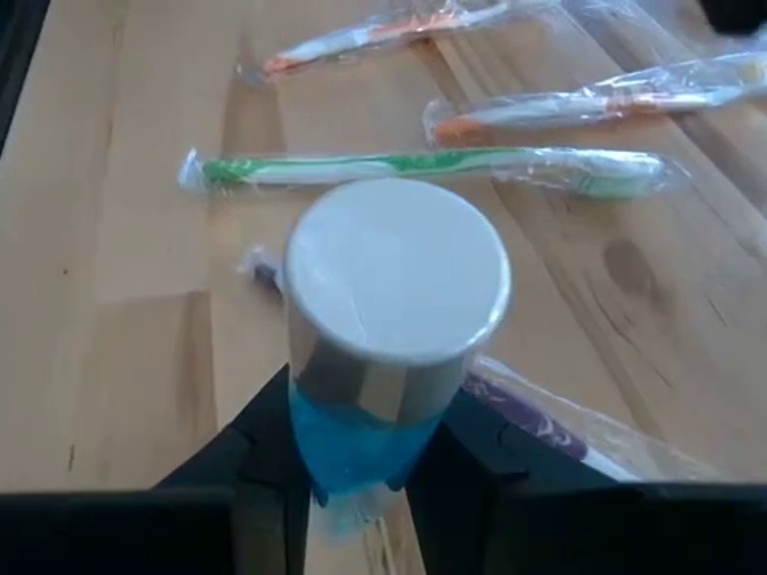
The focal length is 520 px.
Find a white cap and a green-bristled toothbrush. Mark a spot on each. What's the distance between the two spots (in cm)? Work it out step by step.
White cap: pixel (397, 257), depth ≈ 5.1 cm
Green-bristled toothbrush: pixel (612, 174), depth ≈ 20.3 cm
Difference in the image plane ≈ 11.8 cm
Depth difference = 20.3 − 5.1 = 15.2 cm
Distance = √(difference in the image plane² + depth difference²) = √(11.8² + 15.2²) = 19.2 cm
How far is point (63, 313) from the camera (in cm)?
18.7
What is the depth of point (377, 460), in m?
0.071
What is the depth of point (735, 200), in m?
0.210
